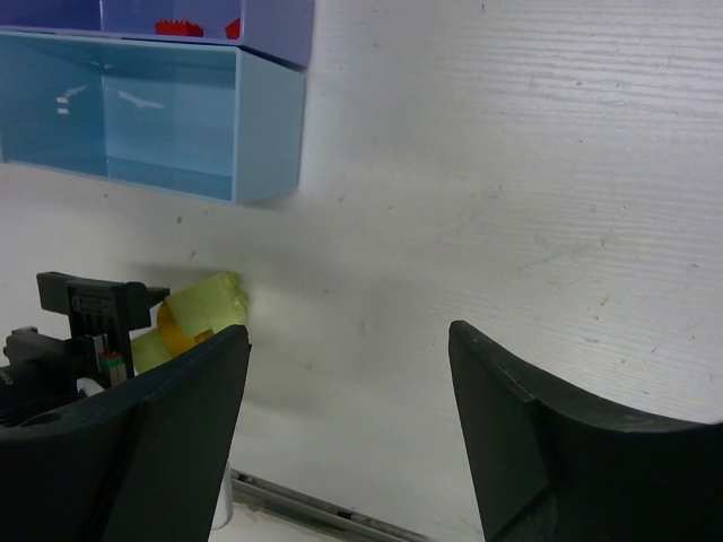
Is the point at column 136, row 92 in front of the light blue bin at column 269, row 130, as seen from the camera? no
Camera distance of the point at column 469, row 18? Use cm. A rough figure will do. Roughly 23cm from the viewpoint.
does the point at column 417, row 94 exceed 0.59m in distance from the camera no
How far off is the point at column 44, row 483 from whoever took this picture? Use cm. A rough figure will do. Its depth is about 6cm.
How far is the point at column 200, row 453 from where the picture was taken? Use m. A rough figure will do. About 0.11m.
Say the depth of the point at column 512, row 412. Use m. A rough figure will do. The point at column 512, row 412 sits about 0.09m away.
